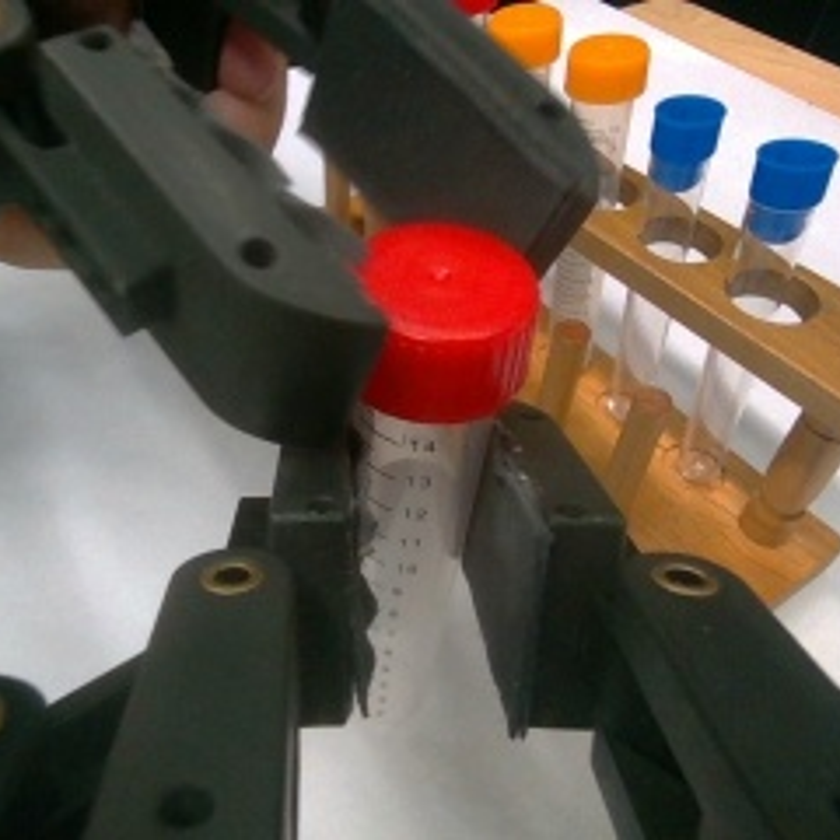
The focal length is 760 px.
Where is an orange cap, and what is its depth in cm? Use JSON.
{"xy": [610, 57], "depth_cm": 19.6}
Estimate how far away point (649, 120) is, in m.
0.422
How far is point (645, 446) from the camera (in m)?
0.199
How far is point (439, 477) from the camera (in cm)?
7.6
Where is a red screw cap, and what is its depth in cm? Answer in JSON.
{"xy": [449, 281], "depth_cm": 6.7}
